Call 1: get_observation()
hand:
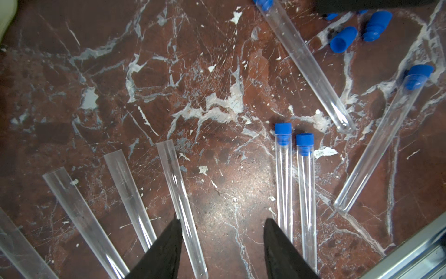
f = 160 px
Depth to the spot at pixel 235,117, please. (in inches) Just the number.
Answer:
6.3
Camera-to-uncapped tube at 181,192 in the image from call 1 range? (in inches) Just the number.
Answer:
6.5
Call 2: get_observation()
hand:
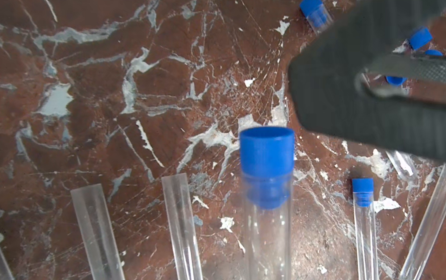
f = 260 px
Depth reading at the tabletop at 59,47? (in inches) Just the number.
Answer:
7.2
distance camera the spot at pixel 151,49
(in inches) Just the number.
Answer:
7.5
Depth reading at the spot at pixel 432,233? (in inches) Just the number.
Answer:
7.7
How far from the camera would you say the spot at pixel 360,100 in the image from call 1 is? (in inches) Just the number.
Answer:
6.6
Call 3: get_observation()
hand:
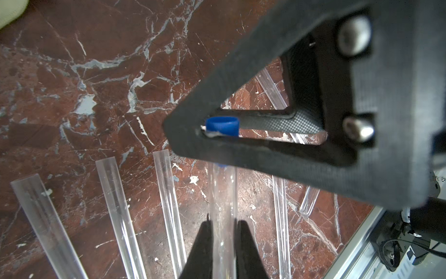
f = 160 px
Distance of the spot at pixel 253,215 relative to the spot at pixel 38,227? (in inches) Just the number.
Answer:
8.1
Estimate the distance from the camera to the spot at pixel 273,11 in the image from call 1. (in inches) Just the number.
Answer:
5.9
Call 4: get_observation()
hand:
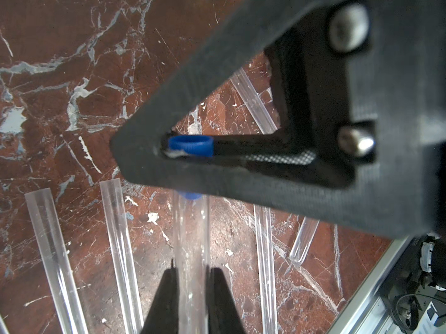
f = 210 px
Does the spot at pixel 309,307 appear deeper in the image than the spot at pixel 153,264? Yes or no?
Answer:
Yes
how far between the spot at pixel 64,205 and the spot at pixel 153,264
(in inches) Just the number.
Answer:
3.3
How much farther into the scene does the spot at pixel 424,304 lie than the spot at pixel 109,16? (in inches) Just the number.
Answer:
6.1
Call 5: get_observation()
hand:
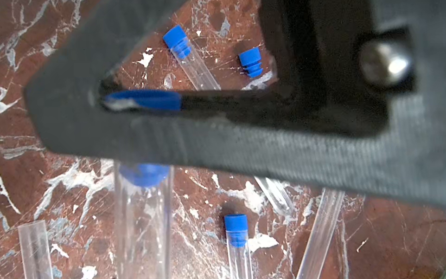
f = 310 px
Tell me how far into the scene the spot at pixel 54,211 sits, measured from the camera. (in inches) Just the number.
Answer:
6.9
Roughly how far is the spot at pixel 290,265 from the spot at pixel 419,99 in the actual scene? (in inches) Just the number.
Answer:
9.4
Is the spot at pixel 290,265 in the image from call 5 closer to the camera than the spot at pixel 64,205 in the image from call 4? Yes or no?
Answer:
No
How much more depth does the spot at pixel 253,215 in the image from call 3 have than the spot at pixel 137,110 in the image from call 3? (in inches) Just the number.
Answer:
1.4
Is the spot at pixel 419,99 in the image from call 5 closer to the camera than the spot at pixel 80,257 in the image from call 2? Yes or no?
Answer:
Yes
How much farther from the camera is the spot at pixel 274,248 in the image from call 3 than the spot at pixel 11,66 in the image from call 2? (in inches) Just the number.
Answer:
1.3
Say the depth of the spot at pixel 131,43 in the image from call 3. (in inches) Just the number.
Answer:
6.7
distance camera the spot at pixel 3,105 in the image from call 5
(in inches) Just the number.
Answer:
6.6
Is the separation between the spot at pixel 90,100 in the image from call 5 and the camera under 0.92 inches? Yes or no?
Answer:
No
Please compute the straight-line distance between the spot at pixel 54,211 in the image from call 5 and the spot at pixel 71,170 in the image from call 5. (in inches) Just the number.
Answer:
1.0
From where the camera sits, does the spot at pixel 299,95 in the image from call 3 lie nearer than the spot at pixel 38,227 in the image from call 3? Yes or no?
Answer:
Yes
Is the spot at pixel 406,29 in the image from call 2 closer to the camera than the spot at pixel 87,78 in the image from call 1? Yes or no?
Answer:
Yes
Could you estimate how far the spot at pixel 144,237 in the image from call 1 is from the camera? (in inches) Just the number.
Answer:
6.6
